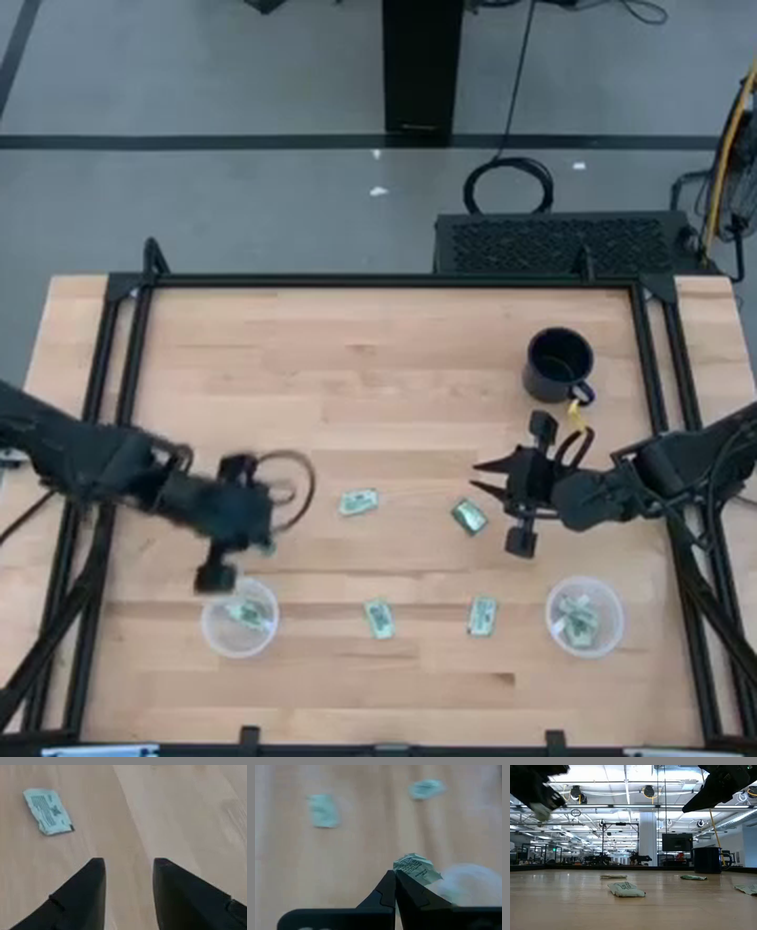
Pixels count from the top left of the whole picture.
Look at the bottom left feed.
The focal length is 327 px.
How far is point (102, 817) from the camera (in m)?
0.326
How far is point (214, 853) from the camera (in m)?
0.320
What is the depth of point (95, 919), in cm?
7.6
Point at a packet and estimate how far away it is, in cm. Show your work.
Position in the image: (48, 812)
Edge pixels: (34, 817), (61, 803)
Span in the image = sqrt((61 - 34)**2 + (817 - 803)**2) = 30 px
Actual span ~ 3.1 cm
Distance from the camera = focal length * actual span / span in the image = 327 * 3.1 / 30 = 33.8 cm
